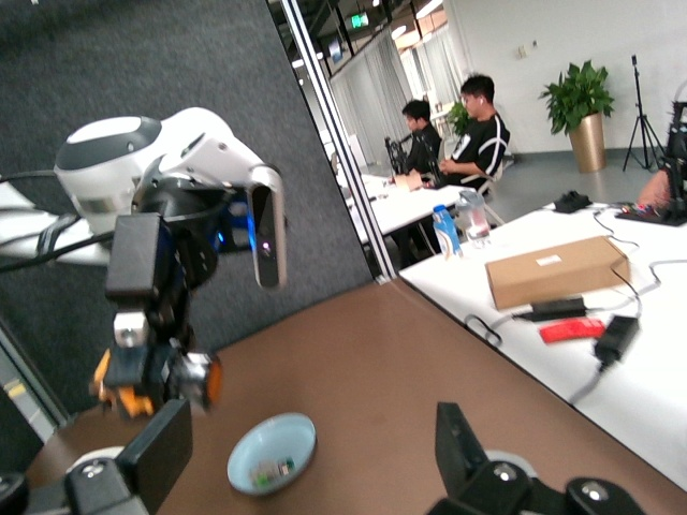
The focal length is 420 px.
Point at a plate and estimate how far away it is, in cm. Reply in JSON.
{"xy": [271, 456], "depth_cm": 80.4}
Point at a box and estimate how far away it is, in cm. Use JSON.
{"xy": [554, 273], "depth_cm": 98.1}
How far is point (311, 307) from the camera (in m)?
1.46
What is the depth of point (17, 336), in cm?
128.8
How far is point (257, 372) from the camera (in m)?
1.16
